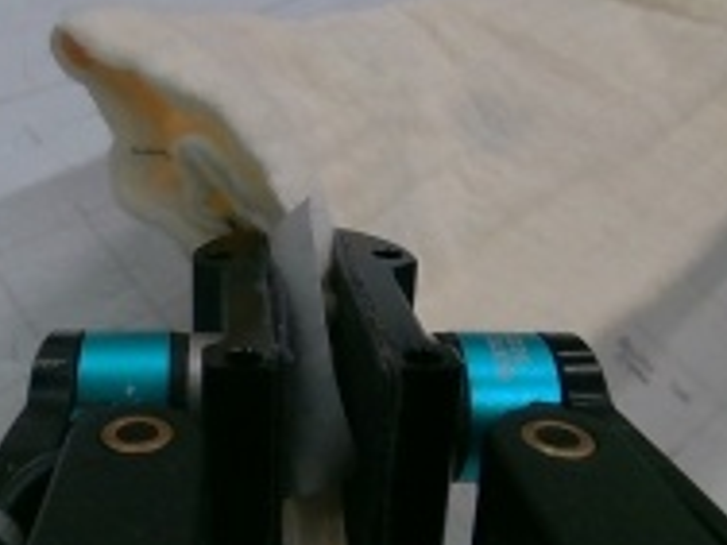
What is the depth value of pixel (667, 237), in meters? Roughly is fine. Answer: It's about 0.19 m away.
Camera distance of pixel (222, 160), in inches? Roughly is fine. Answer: The depth is 5 in.
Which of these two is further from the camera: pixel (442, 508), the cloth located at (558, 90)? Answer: The cloth located at (558, 90), by depth.
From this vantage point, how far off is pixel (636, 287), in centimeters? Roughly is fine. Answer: 18 cm or so.
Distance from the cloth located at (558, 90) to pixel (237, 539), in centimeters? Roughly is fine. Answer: It comes to 15 cm.
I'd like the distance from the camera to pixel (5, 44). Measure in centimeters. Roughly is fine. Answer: Somewhere near 17 cm.
